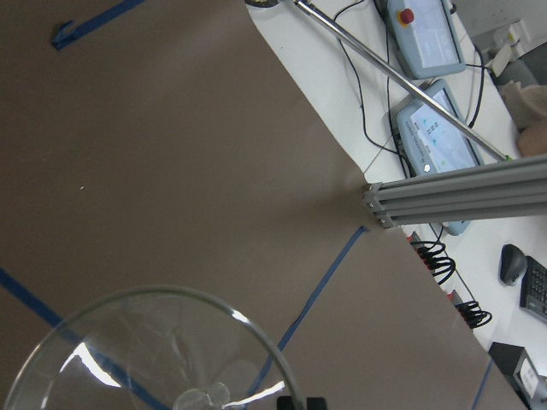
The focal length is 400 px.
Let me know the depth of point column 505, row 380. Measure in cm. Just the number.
71
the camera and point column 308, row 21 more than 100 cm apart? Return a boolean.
false
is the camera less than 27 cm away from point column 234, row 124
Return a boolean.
false
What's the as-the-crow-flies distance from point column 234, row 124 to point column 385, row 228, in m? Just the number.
0.27
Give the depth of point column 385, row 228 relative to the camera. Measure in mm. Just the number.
573
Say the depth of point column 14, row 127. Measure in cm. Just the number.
35
